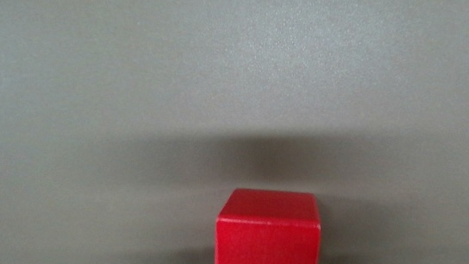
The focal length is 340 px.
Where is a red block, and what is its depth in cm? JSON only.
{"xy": [267, 242], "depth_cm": 15.3}
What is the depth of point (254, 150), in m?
0.19
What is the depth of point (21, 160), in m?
0.20
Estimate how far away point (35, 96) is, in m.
0.19
